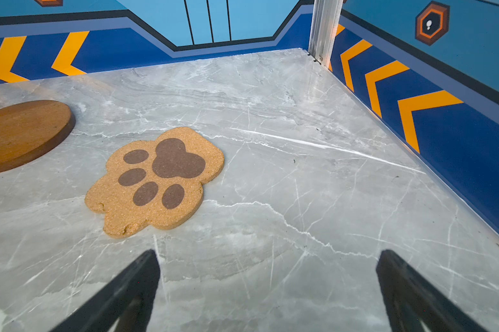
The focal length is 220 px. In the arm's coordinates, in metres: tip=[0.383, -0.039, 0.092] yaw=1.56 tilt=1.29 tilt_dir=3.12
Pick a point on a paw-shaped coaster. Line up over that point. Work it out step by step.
Paw-shaped coaster: pixel (149, 189)
Where the gripper would land: (266, 307)
Gap right in the picture ≈ -0.113 m
Gap up in the picture ≈ 0.085 m
Picture right, in the arm's axes = (cos(yaw), sin(yaw)) = (cos(1.56), sin(1.56)) = (0.011, 1.000)
Picture up, in the arm's axes = (-sin(yaw), cos(yaw)) = (-1.000, 0.011)
Move = gap right * picture right + gap up * picture up = -0.113 * (0.011, 1.000) + 0.085 * (-1.000, 0.011) = (-0.086, -0.112) m
New position = tip + move = (0.383, -0.039) + (-0.086, -0.112) = (0.297, -0.151) m
Length of the move = sqrt((-0.086)^2 + (-0.112)^2) = 0.141 m
Lined up to begin with (within 0.02 m)? 0.141 >= 0.02, so no
